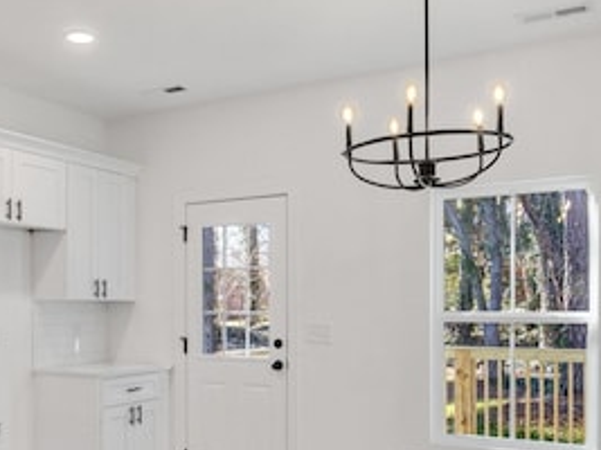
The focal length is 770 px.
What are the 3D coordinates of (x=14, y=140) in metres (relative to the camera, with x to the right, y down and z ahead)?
(-1.71, -0.50, 4.53)

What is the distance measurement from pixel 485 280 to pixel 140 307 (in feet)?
8.11

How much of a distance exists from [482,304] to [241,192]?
1.74 m

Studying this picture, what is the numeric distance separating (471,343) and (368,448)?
2.95 feet

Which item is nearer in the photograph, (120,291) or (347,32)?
(347,32)

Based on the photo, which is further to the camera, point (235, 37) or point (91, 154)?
point (91, 154)

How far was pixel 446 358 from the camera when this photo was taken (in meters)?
4.61

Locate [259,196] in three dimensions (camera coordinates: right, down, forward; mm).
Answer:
(-283, -175, 5188)

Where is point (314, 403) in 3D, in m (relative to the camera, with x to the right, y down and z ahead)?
(0.08, 1.15, 4.87)

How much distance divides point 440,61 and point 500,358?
175cm

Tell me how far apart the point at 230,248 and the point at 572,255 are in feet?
7.10

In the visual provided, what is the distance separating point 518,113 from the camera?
4481 millimetres

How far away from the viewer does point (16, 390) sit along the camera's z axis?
4820 mm

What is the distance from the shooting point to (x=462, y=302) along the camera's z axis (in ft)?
15.2

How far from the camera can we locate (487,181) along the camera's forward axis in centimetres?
452

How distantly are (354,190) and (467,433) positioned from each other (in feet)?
5.29

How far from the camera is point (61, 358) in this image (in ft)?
17.2

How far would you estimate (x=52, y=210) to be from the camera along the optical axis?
15.8 feet

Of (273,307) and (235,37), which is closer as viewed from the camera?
(235,37)

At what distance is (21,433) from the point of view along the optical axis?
4822mm

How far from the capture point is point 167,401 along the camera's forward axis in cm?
533
